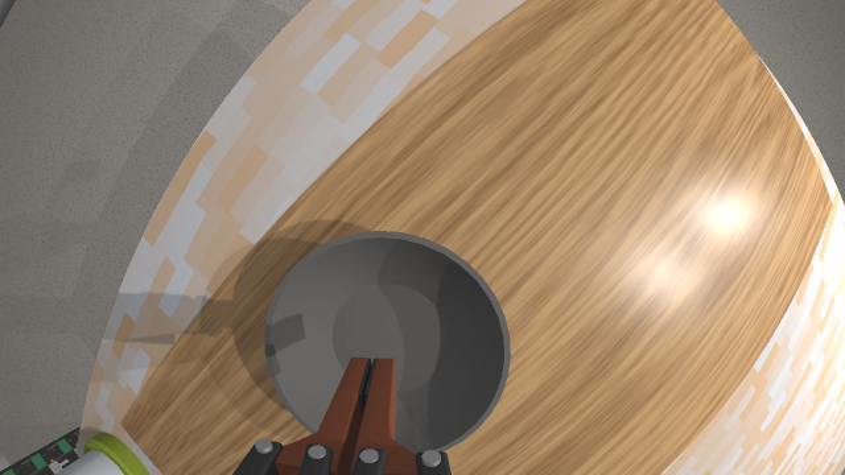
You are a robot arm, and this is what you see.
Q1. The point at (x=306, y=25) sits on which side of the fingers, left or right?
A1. Left

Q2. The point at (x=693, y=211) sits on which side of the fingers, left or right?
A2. Right

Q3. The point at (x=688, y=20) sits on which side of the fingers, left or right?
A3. Right

